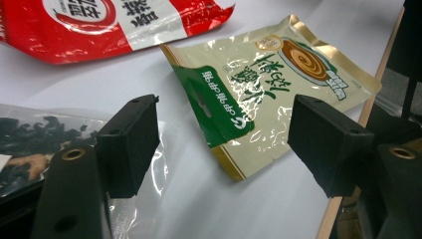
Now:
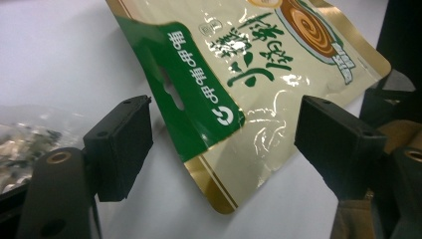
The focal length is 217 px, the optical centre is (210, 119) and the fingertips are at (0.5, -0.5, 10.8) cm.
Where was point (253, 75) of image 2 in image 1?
[260, 96]
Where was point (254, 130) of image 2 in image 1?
[261, 132]
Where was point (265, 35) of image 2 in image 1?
[269, 69]
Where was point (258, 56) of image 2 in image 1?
[264, 83]
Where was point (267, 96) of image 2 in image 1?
[270, 109]
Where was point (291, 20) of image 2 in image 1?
[290, 57]
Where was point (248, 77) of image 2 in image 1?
[256, 97]
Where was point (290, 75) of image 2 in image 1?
[288, 94]
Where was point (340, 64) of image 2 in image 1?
[333, 85]
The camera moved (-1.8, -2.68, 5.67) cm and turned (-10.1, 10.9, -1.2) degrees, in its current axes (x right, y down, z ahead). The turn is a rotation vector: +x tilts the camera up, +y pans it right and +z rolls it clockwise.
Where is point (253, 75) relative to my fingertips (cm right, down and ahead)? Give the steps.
Same point in image 1: (260, 96)
Lens distortion: small
Without the rotation = (260, 96) rotated by (10.1, -10.9, 1.2) degrees = (220, 58)
Parallax in x = 220 − 253 = -33 px
Pixels from centre = 220 − 210 = 10 px
Depth = (focal length × move right − pixels from centre × move ahead) / parallax = (217 × (-1.8) − 10 × 5.67) / (-33) = (-390.6 − 56.7) / (-33) = -447.3 / (-33) = 13.6 cm
Right of the camera = (x − centre x) × depth / focal length = (253 − 210) × 13.6 / 217 = 2.7 cm
Down from the camera = (y − centre y) × depth / focal length = (75 − 119) × 13.6 / 217 = -2.8 cm
From the fingertips = (right, down, depth) − fingertips = (2.7, -2.8, 13.6) − (0.5, -0.5, 10.8) = (2.2, -2.3, 2.8) cm
Would closing now pinch that exact spot? no
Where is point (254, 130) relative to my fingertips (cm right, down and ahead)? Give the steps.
Same point in image 1: (261, 132)
Lens distortion: small
Without the rotation = (261, 132) rotated by (10.1, -10.9, 1.2) degrees = (219, 94)
Parallax in y = 94 − 130 = -36 px
Pixels from centre = 94 − 119 = -25 px
Depth = (focal length × move down − pixels from centre × move ahead) / parallax = (217 × (-2.68) − (-25) × 5.67) / (-36) = (-581.56 − (-141.75)) / (-36) = -439.81 / (-36) = 12.2 cm
Right of the camera = (x − centre x) × depth / focal length = (254 − 210) × 12.2 / 217 = 2.5 cm
Down from the camera = (y − centre y) × depth / focal length = (130 − 119) × 12.2 / 217 = 0.6 cm
From the fingertips = (right, down, depth) − fingertips = (2.5, 0.6, 12.2) − (0.5, -0.5, 10.8) = (2.0, 1.1, 1.4) cm
Would closing now pinch that exact spot? maybe
